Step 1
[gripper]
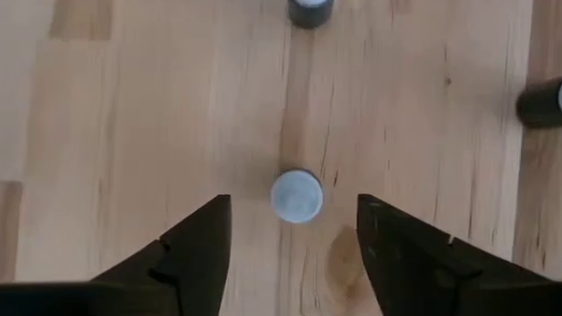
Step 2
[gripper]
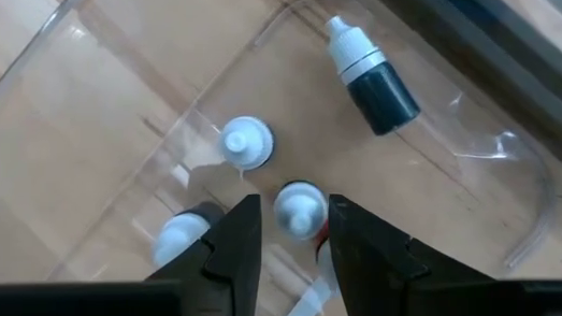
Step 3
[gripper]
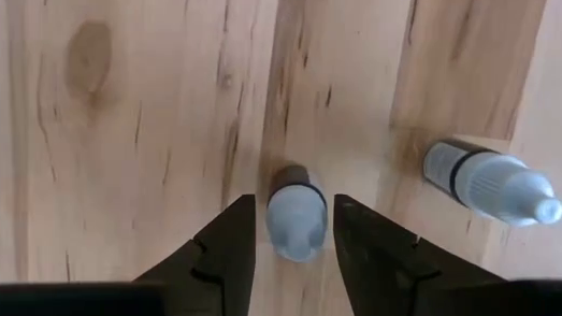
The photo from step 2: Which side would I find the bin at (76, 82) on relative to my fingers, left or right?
left
